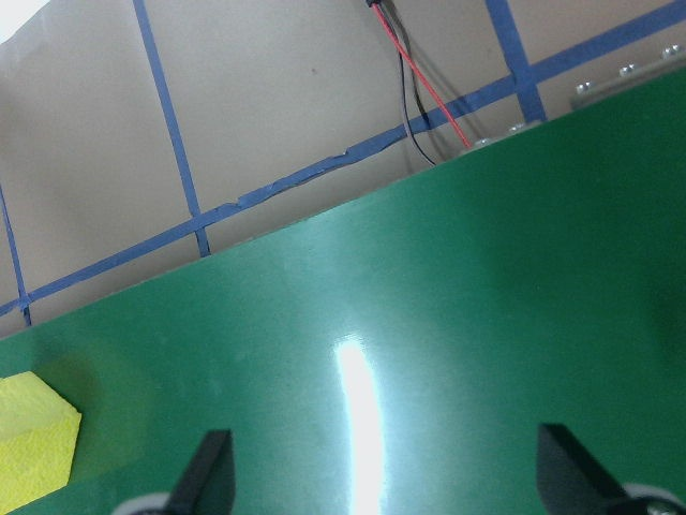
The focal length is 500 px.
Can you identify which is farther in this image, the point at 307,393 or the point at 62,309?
the point at 62,309

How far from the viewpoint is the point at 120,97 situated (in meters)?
0.397

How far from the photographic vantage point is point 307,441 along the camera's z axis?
0.247 meters

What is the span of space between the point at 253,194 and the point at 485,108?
161mm

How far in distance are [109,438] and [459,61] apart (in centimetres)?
31.2

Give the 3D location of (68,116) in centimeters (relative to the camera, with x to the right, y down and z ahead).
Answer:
(-24.4, -12.2, 43.1)

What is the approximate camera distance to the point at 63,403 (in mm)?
333

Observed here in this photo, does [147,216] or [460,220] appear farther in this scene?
[147,216]

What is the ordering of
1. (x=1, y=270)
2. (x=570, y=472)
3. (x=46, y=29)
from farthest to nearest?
(x=1, y=270)
(x=46, y=29)
(x=570, y=472)

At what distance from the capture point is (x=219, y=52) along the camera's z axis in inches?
13.64

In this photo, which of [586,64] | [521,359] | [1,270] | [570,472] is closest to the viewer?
[570,472]

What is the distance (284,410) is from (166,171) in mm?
218

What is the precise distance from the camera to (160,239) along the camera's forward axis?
1.264 feet

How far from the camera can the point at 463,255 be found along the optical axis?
0.673ft

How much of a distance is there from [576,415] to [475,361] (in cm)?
4.2

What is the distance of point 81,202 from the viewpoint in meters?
0.429

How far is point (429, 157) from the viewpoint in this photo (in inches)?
10.99

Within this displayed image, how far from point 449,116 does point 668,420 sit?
0.556 feet

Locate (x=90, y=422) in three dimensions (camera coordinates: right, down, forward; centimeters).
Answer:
(-16.9, 10.9, 32.6)

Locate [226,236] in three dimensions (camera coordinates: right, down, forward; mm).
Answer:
(-86, -14, 353)

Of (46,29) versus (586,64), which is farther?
(46,29)

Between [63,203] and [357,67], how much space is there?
0.304 metres

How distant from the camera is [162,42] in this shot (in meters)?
0.371
